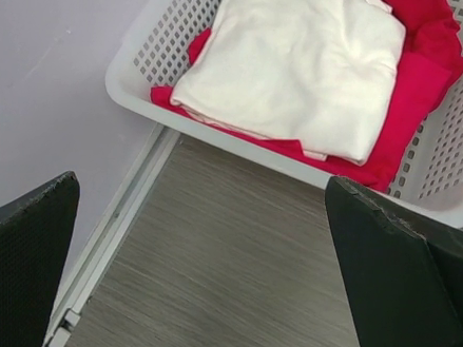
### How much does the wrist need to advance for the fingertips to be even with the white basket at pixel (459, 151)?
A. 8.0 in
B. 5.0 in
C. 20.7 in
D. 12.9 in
B

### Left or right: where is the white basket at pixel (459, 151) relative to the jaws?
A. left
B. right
B

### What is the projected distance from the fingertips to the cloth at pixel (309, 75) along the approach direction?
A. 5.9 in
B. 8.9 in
B

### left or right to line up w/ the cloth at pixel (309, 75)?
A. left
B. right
B

